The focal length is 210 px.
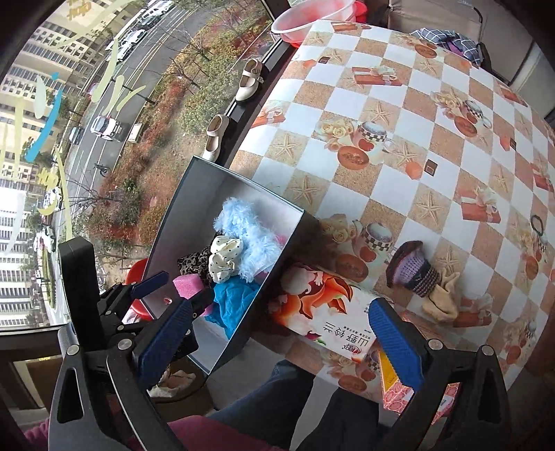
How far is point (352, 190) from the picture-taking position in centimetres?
31.3

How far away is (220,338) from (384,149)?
44.8cm

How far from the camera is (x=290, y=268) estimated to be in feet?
0.907

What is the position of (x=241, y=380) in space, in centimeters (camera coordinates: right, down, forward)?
(-22.4, 82.5, 102.6)

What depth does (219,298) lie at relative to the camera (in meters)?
0.294

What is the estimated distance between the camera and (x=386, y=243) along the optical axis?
0.959ft

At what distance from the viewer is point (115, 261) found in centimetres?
167.8

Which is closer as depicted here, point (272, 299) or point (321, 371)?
point (272, 299)

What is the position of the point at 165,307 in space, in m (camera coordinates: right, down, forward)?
(-0.221, 0.136, 0.358)

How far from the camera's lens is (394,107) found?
288 mm

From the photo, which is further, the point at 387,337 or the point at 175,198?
the point at 175,198

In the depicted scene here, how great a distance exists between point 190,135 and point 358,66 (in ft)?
4.973

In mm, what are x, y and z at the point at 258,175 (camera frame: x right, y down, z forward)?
(-39, -110, 369)

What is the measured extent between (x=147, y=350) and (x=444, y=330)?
1.249ft

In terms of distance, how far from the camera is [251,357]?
1.004 meters

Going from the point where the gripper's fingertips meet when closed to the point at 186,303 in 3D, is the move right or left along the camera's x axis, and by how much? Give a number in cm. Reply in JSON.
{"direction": "left", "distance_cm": 5.0}

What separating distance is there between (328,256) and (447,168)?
0.253 metres

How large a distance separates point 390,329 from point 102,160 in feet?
10.019

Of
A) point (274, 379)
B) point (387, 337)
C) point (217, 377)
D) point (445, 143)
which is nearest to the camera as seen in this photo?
point (387, 337)

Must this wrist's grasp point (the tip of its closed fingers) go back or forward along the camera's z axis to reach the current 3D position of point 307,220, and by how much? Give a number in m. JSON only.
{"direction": "forward", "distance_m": 0.134}

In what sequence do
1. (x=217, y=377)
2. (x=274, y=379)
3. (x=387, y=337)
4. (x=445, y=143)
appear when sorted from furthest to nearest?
(x=217, y=377) → (x=274, y=379) → (x=445, y=143) → (x=387, y=337)

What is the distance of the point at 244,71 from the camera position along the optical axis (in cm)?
73.3

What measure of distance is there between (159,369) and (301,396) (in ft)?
1.612

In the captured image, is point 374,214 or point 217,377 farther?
point 217,377

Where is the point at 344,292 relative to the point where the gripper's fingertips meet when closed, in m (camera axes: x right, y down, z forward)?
(0.078, 0.031, 0.120)

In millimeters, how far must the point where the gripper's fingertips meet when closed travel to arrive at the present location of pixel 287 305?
151

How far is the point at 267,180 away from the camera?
36.2cm
